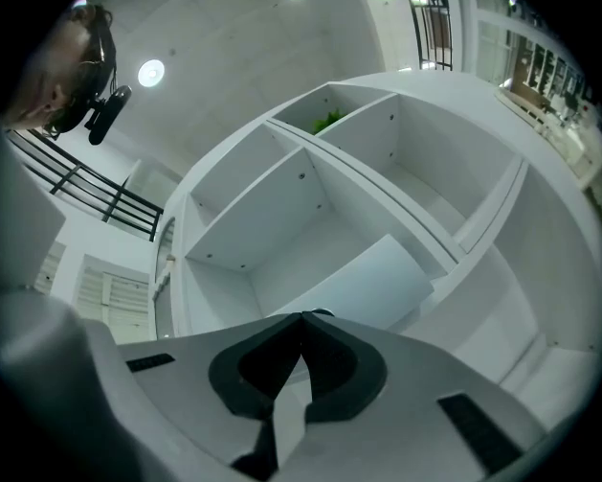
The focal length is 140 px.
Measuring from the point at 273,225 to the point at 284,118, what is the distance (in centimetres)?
39.3

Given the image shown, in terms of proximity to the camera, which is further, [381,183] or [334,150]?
[334,150]

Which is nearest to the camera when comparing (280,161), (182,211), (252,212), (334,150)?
(334,150)

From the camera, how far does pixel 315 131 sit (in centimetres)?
35.6

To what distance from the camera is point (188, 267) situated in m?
0.302

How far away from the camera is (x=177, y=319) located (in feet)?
0.741

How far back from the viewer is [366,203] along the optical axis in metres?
0.201

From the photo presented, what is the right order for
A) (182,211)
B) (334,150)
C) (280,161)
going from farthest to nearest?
(182,211) → (280,161) → (334,150)

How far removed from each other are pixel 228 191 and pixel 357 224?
1.668ft

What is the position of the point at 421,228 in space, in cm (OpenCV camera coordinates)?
(13.0, -1.4, 12.9)

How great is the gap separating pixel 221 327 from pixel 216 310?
4.1 centimetres

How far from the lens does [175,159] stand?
2.161 m

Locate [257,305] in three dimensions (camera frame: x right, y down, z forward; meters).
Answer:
(-0.141, 0.210, 0.440)

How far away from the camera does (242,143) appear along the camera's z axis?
436 mm

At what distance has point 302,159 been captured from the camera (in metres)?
0.280

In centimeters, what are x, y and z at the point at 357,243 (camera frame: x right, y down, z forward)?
(15.5, 0.8, 38.2)

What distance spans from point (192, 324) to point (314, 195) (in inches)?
16.16

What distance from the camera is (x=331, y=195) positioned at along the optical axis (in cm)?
35.8

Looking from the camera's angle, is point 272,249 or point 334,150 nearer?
point 334,150

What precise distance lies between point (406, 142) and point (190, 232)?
69.2 cm

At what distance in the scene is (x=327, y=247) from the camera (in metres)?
0.415

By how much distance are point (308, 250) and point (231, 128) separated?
330.1cm

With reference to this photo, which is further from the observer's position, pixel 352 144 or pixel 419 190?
pixel 419 190
